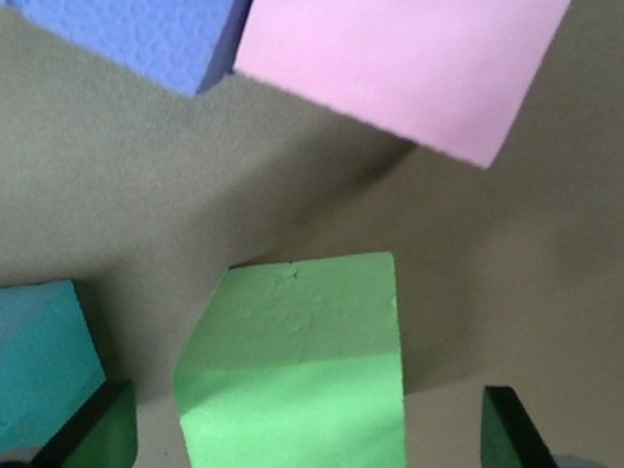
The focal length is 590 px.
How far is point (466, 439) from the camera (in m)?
0.227
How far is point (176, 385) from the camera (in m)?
0.151
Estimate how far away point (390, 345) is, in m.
0.150
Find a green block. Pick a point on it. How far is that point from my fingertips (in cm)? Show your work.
Where the fingertips would meet: at (309, 415), depth ≈ 16.4 cm
Green block: at (289, 368), depth ≈ 14.8 cm
Ahead = object depth - fingertip depth = 14.8 - 16.4 = -1.6 cm
Right of the fingertips ≈ -0.4 cm
Down from the fingertips ≈ -1.8 cm
Straight-line distance = sqrt(ahead^2 + right^2 + down^2) = sqrt((-1.6)^2 + (-0.4)^2 + (-1.8)^2) = 2.4 cm
